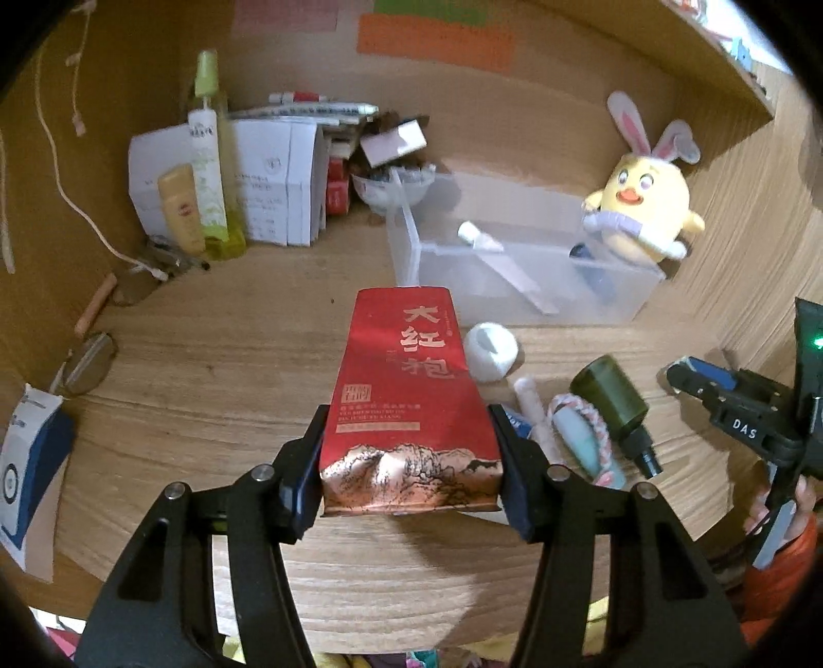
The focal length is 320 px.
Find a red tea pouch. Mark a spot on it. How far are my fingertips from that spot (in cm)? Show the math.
Where the fingertips would meet: at (411, 414), depth ≈ 13.1 cm
Red tea pouch: at (410, 441), depth ≈ 8.9 cm
Ahead = object depth − fingertip depth = 8.9 − 13.1 = -4.2 cm
Right of the fingertips ≈ 0.0 cm
Down from the fingertips ≈ -0.3 cm
Distance = √(ahead² + right² + down²) = √((-4.2)² + 0.0² + (-0.3)²) = 4.2 cm
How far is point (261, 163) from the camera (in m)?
0.25
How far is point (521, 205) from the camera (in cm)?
33.8
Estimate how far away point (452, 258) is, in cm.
19.6
